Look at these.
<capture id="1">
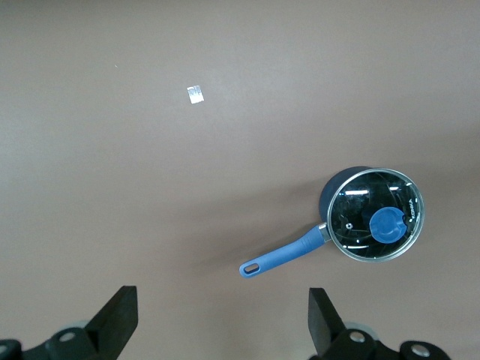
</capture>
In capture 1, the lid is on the right.
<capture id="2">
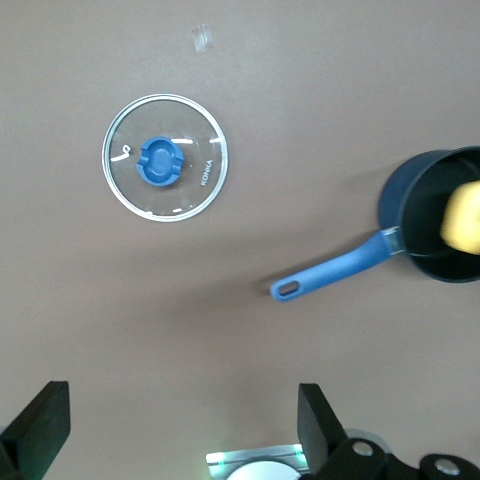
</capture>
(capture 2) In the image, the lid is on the left.
